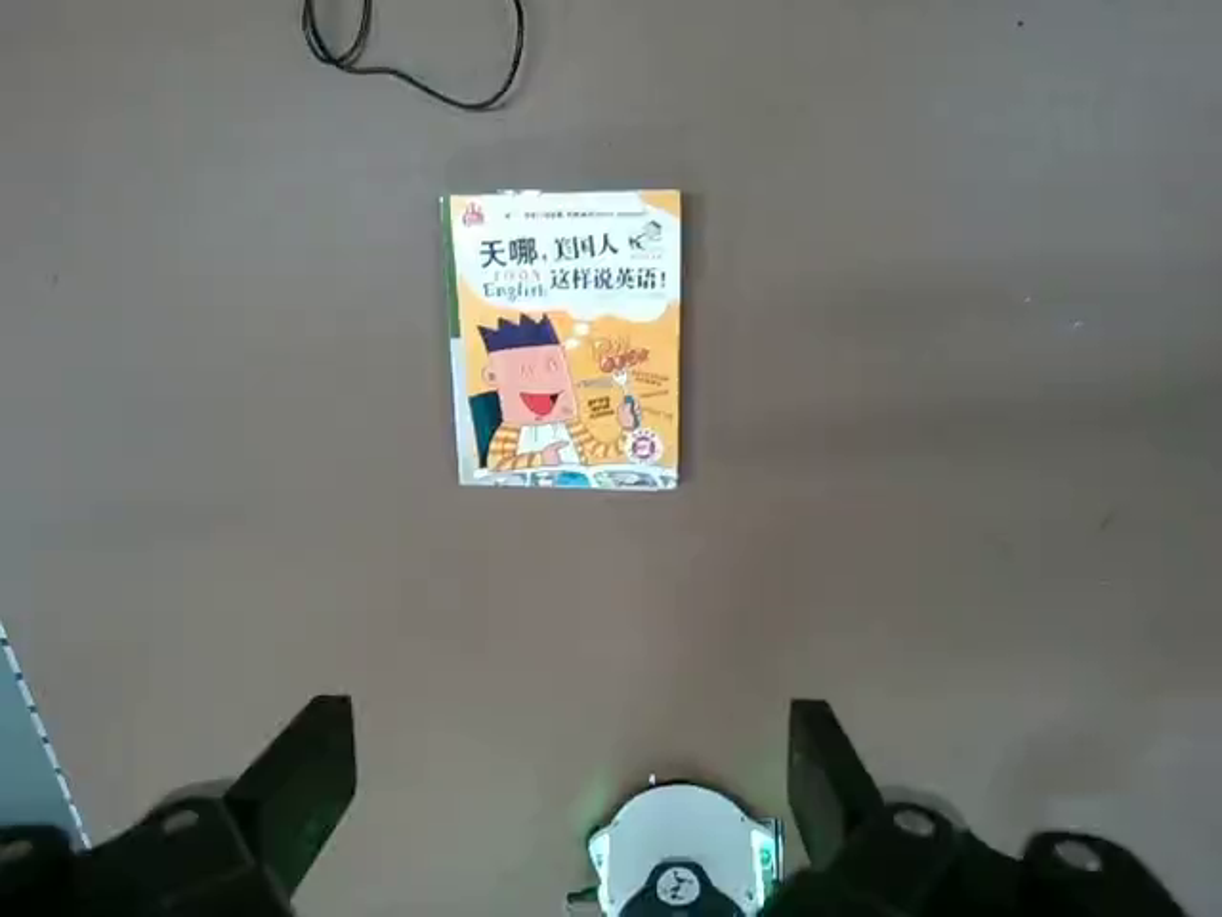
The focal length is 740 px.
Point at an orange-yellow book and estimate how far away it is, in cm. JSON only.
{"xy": [564, 339], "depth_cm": 58.8}
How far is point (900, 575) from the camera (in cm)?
66.0
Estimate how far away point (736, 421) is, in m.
0.626
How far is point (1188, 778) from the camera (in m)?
0.704
